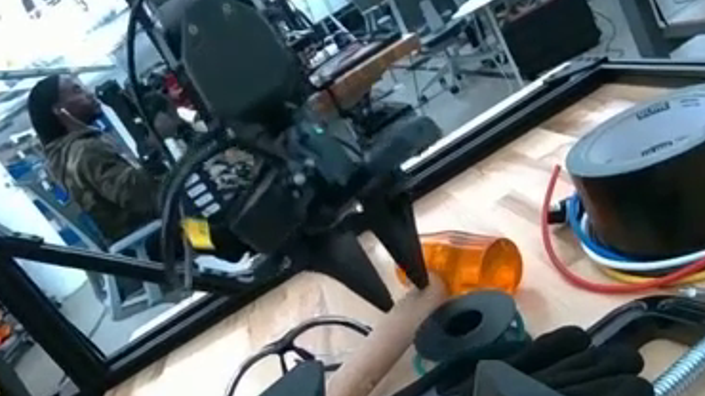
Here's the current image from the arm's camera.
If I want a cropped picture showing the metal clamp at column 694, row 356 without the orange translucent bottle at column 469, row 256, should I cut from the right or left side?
left

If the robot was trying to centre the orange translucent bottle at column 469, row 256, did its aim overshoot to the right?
no

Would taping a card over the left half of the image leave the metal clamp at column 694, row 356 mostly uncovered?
yes

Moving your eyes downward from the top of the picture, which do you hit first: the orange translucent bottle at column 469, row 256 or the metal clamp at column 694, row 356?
the orange translucent bottle

